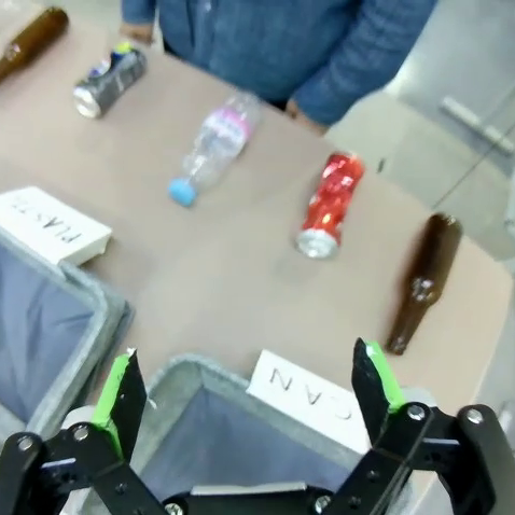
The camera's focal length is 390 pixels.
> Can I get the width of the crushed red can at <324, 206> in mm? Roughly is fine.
47 millimetres
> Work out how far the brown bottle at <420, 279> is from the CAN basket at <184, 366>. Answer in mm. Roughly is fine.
293 millimetres
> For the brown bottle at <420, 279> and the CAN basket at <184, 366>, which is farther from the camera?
the brown bottle
